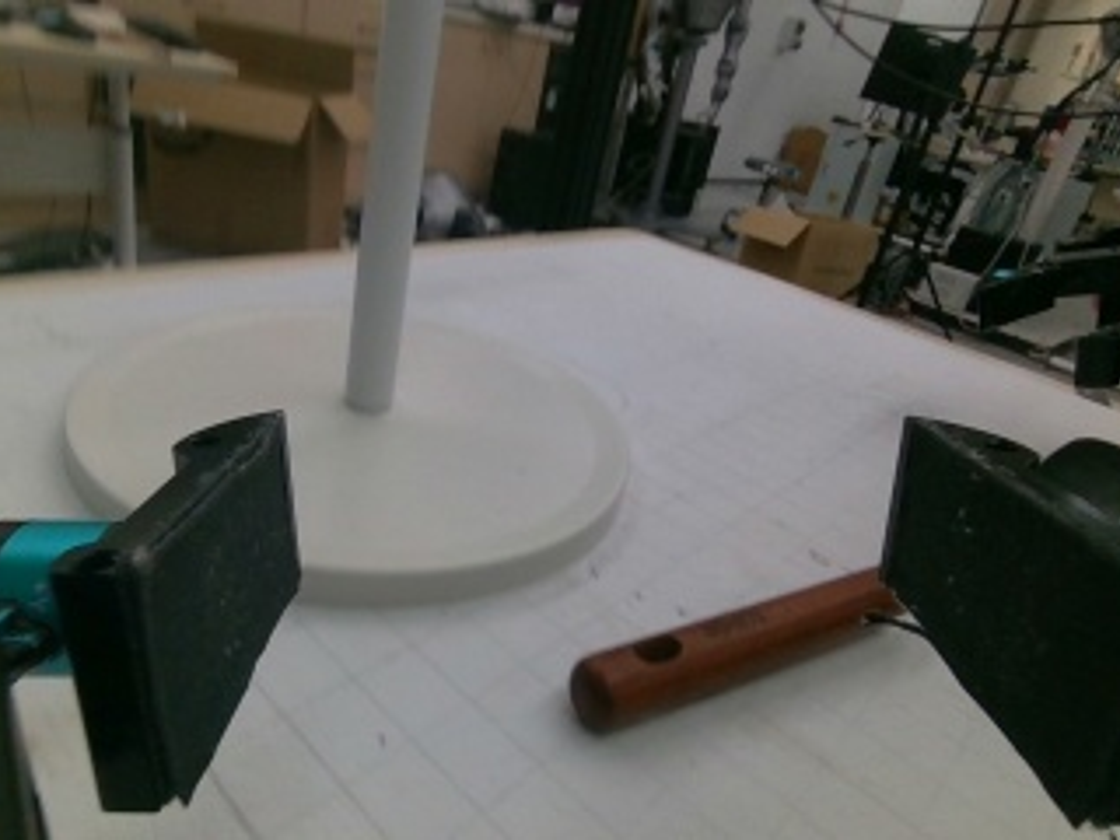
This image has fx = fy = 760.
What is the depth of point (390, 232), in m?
0.27
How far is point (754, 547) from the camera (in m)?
0.28
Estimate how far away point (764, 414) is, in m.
0.40
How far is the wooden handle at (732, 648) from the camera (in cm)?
20.4
